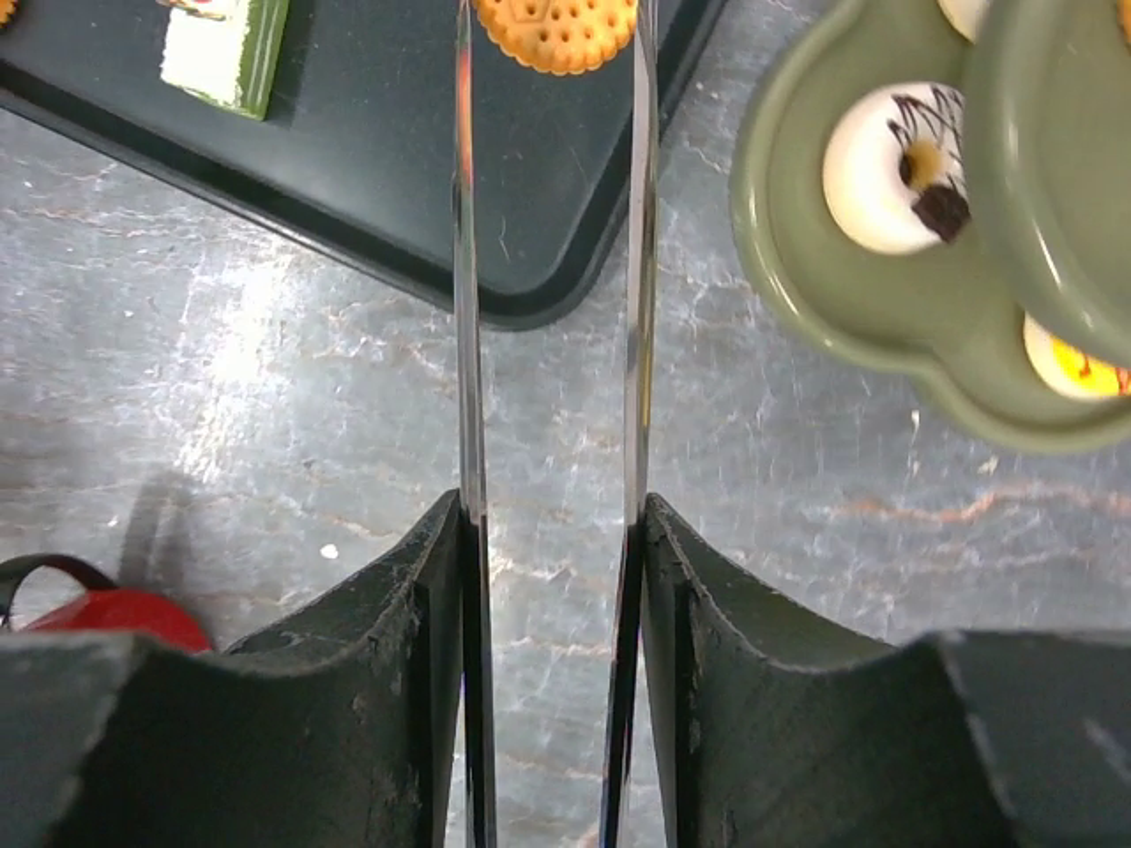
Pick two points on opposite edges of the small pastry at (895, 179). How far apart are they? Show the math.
Real size ≈ 6.6 cm
Edges: (889, 88), (900, 253)
Apparent size = √((900 − 889)² + (253 − 88)²) = 165 px
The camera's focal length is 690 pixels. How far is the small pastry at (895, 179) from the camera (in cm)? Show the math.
Depth = focal length × real size / apparent size = 690 × 6.6 / 165 = 27.6 cm
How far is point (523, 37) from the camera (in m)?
0.165
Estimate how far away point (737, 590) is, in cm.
9.2
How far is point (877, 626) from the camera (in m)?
0.357
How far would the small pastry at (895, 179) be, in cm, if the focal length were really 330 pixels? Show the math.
Depth = focal length × real size / apparent size = 330 × 6.6 / 165 = 13.2 cm
